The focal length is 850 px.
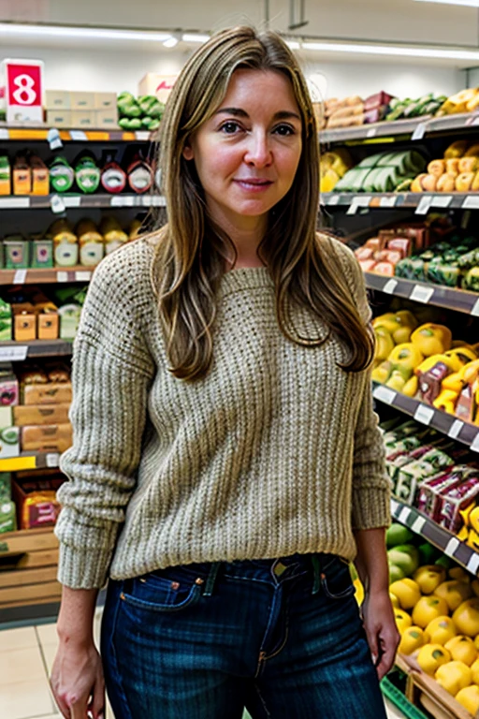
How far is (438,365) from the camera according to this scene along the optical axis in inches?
114

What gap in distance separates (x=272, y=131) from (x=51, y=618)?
2922 millimetres

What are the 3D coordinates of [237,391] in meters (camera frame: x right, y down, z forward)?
(0.00, 0.05, 1.20)

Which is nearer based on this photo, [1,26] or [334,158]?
[334,158]

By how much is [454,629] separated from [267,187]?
208 centimetres

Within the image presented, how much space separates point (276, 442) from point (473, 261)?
169 centimetres

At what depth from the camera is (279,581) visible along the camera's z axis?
1205mm

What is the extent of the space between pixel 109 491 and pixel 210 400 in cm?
21

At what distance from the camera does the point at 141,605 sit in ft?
3.99

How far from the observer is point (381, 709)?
126cm

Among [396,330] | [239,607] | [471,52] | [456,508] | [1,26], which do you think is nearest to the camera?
[239,607]

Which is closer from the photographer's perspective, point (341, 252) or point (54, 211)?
point (341, 252)

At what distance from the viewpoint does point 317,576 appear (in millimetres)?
1236

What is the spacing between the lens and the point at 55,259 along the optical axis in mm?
3725

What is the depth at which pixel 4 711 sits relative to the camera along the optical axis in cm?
290

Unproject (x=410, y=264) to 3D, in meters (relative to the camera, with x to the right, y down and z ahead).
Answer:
(0.61, -0.34, 3.04)

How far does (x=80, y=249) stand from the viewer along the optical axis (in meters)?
3.77

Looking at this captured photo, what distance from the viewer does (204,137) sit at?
1.21 m

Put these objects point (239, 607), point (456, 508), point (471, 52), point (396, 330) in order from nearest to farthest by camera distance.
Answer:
point (239, 607), point (456, 508), point (396, 330), point (471, 52)

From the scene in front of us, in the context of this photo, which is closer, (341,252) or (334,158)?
(341,252)

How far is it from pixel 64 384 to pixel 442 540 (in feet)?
5.87

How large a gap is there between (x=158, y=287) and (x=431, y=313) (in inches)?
91.1

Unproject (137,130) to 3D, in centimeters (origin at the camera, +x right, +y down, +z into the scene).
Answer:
(-44, -100, 371)
